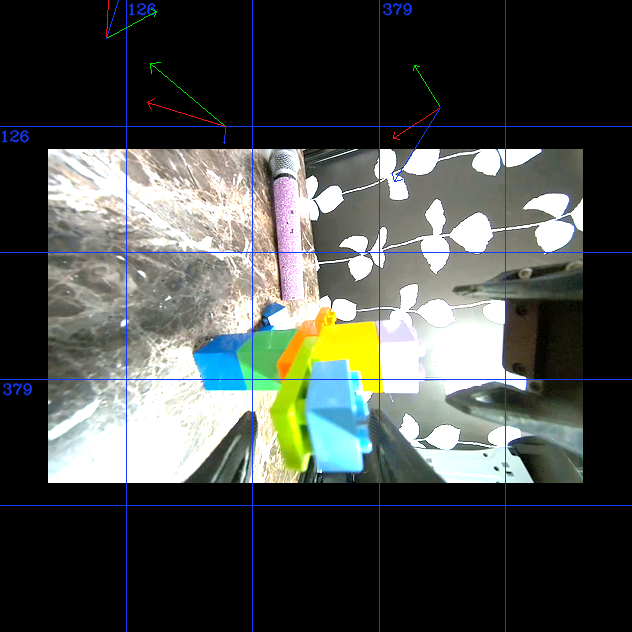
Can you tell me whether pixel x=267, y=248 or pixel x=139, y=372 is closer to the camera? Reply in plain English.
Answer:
The nearer one is pixel x=139, y=372.
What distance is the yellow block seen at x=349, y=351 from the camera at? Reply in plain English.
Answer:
I'd say 0.110 m.
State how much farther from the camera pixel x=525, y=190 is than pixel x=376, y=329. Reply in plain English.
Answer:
0.395 m.
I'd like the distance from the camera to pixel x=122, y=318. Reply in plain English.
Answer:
Close to 0.103 m.
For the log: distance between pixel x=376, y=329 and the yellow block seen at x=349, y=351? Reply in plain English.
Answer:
I'd say 0.025 m.
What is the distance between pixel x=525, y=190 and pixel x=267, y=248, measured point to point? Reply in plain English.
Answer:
It comes to 0.733 m.
